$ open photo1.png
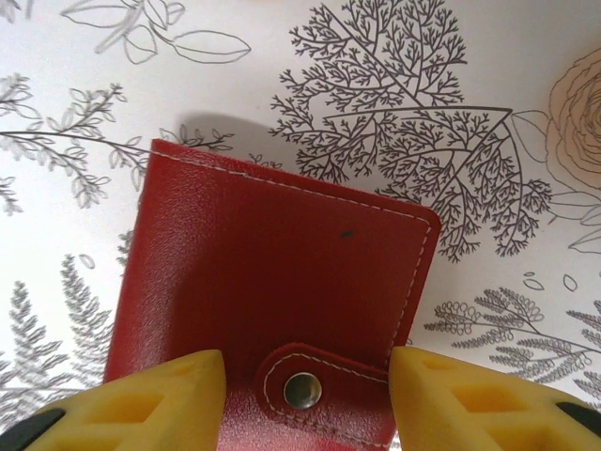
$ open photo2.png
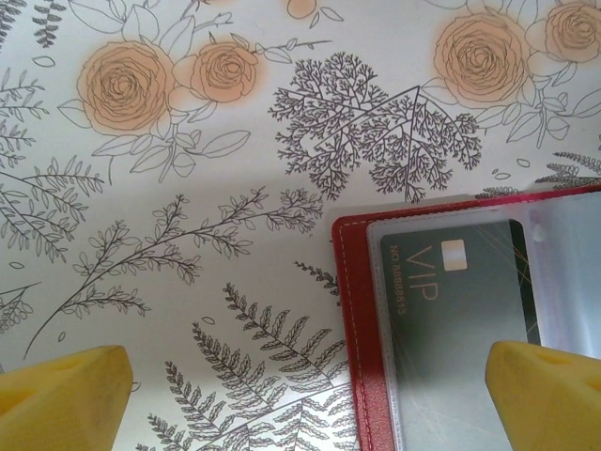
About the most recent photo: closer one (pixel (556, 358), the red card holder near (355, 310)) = Pixel (556, 358).
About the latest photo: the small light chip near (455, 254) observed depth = 13.4 cm.
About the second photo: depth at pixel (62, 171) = 14.7 cm.
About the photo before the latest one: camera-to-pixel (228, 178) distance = 8.8 cm.
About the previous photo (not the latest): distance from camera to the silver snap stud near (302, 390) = 9.2 cm.
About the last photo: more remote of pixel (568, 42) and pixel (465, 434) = Pixel (568, 42).
